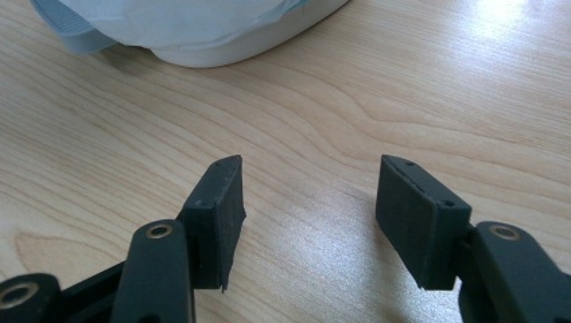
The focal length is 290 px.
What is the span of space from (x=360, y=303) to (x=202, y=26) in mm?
121

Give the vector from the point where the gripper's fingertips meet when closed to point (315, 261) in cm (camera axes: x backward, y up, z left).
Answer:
(0.9, -2.7, -0.2)

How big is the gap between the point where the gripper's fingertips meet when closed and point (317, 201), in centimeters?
0.9

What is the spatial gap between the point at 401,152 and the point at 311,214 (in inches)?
1.91

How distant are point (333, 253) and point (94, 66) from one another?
171 millimetres

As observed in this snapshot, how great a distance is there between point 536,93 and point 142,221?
18.7cm

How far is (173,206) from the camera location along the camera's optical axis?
0.391 ft

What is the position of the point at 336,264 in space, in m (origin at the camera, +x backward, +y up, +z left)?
(-0.103, -0.036, -0.018)

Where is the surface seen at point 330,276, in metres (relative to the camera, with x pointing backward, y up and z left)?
(-0.101, -0.040, -0.016)

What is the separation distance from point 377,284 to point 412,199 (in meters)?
0.040

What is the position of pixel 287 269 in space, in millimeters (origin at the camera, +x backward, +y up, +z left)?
(-103, -38, -1)

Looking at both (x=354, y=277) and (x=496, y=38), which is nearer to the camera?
(x=354, y=277)

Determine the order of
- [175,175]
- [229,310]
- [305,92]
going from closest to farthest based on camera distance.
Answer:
1. [229,310]
2. [175,175]
3. [305,92]

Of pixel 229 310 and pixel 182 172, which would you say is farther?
pixel 182 172

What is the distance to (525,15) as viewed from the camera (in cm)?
16.9

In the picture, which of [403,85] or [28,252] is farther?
[403,85]

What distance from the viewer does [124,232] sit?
4.52 inches

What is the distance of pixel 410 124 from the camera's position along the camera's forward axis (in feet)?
0.436

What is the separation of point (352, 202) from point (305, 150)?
0.031 m

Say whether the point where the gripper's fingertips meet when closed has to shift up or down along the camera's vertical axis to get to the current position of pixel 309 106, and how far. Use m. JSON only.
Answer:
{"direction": "up", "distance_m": 0.035}

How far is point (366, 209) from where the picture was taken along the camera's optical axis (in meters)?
0.113

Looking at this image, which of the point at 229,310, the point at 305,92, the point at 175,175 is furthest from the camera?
the point at 305,92

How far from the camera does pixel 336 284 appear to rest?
3.90 inches

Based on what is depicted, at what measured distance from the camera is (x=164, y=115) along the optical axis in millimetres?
147

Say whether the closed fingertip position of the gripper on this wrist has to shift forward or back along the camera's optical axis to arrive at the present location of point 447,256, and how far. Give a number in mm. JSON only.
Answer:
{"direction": "back", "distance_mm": 44}

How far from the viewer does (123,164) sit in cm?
13.2

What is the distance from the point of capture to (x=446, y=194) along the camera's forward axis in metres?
0.070
